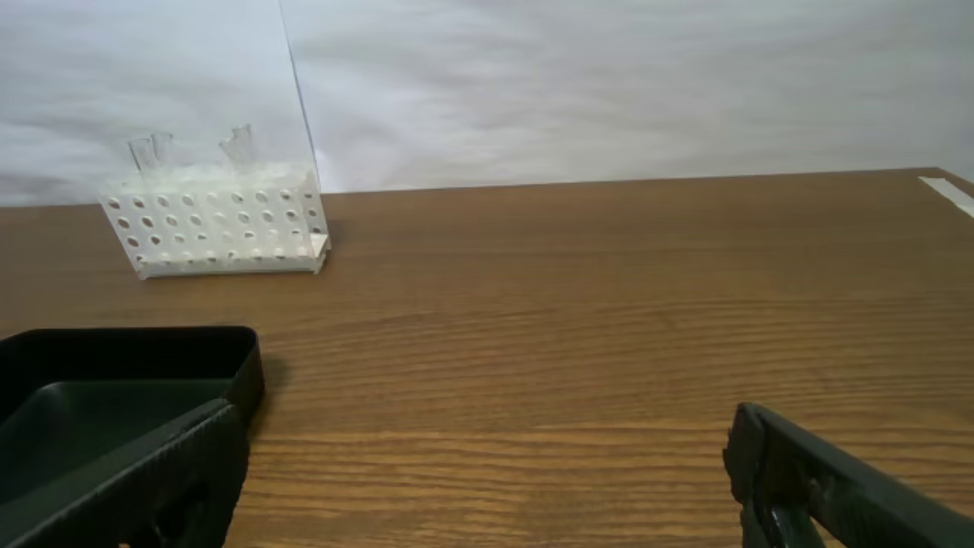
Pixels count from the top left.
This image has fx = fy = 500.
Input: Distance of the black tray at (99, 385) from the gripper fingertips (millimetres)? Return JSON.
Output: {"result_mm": 381}
